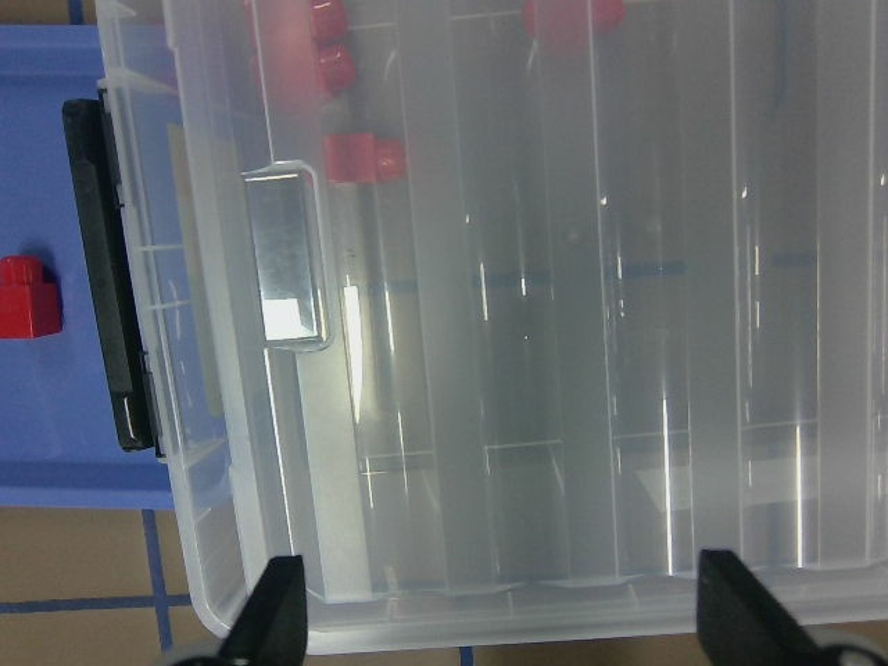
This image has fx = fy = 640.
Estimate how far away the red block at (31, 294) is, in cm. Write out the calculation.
Real span: about 6.0 cm
Edge pixels: (31, 255), (31, 339)
Span in pixels = 339 - 255 = 84 px
Depth = focal length * real span / span in pixels = 640 * 6.0 / 84 = 45.7 cm
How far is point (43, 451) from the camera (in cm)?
48.7
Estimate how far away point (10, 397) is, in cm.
48.2
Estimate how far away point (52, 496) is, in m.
0.47
